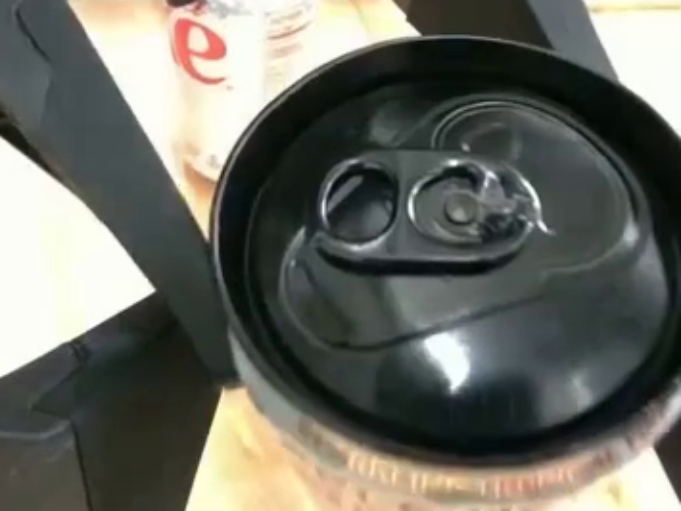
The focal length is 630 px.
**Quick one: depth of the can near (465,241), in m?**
0.072 m

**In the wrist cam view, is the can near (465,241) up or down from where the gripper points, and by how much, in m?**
Up by 0.025 m

